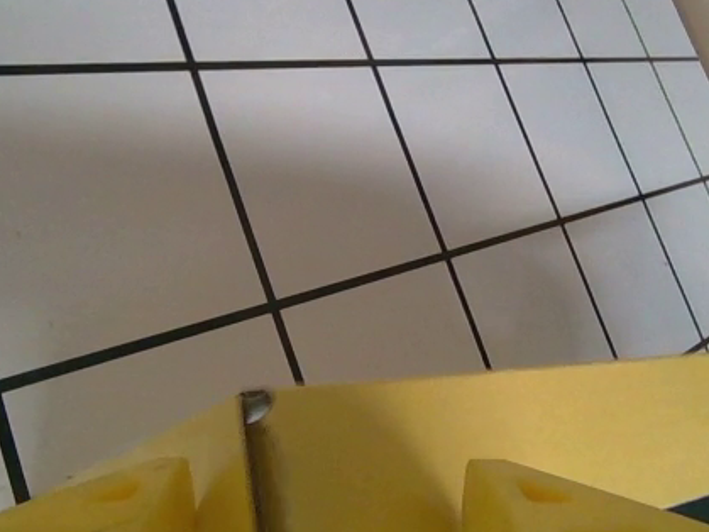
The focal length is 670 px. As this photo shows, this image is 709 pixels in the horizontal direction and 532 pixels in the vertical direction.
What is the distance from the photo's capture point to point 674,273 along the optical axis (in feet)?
1.458

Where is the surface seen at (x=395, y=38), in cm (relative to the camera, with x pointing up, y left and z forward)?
(11.6, -2.1, 34.0)

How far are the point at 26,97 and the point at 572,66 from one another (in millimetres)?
349

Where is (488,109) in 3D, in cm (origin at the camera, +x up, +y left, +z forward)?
(8.7, -7.3, 37.2)

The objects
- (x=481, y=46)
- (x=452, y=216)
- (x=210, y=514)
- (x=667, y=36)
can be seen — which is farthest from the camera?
(x=667, y=36)

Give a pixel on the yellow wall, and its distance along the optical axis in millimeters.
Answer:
(540,421), 125 millimeters

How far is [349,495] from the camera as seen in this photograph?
3.68 inches

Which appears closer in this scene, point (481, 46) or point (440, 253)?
point (440, 253)

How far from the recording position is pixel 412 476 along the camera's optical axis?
10.1cm

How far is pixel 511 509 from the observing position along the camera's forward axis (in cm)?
7.7

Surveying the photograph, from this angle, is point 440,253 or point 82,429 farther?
point 440,253

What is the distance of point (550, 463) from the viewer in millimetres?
119

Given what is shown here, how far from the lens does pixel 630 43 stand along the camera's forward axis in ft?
1.668

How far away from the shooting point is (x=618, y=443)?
13.3cm

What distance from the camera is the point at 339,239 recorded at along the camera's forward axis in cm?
27.9

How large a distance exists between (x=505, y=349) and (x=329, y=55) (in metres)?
0.161

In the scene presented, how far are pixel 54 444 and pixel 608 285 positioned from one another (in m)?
0.310

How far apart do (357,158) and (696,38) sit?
470mm
